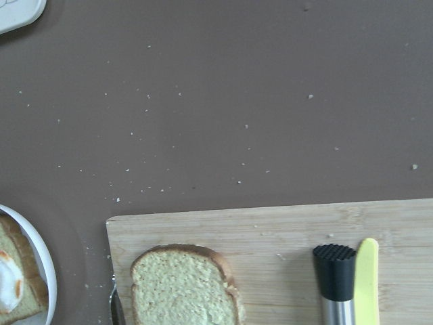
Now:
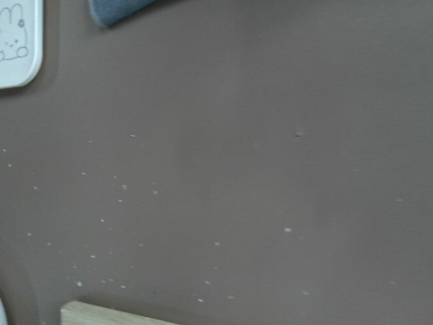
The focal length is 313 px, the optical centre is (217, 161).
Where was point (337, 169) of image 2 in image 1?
[350, 28]
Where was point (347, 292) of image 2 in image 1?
[373, 137]
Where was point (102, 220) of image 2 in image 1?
[132, 133]
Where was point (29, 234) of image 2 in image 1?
[59, 167]
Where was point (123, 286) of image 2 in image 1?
[162, 190]
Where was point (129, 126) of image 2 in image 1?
[146, 37]
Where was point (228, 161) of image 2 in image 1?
[248, 46]
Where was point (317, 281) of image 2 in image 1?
[345, 134]
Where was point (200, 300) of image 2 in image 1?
[239, 182]
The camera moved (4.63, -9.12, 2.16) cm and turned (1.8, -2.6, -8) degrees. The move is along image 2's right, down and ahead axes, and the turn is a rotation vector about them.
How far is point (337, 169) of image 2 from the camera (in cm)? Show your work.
In image 1: (350, 28)
Lens distortion: small
With the camera's turn undone = (350, 28) rotated by (-1.8, 2.6, 8) degrees = (382, 58)
Shift in y = 58 - 169 = -111 px
Pixels from centre = 58 - 161 = -103 px
Depth = (focal length * move down - pixels from centre * move ahead) / shift = (313 * (-9.12) - (-103) * 2.16) / (-111) = (-2854.56 - (-222.48)) / (-111) = -2632.08 / (-111) = 23.7 cm
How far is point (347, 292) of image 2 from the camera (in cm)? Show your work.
In image 1: (373, 137)
Lens distortion: small
With the camera's turn undone = (373, 137) rotated by (-1.8, 2.6, 8) degrees = (392, 170)
Shift in y = 170 - 292 = -122 px
Pixels from centre = 170 - 161 = 9 px
Depth = (focal length * move down - pixels from centre * move ahead) / shift = (313 * (-9.12) - 9 * 2.16) / (-122) = (-2854.56 - 19.44) / (-122) = -2874 / (-122) = 23.6 cm
